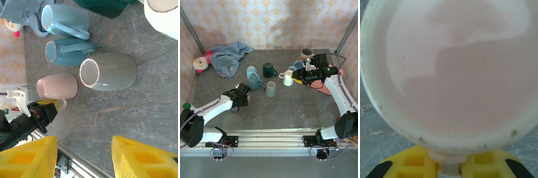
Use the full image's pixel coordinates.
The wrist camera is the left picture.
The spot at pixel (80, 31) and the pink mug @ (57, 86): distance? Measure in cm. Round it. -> 16 cm
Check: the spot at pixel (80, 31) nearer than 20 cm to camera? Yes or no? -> no
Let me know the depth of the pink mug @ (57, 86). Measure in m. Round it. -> 0.41 m
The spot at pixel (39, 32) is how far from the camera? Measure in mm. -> 529 mm
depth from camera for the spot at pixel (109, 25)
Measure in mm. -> 342 mm
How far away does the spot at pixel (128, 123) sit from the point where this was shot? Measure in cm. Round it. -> 33 cm
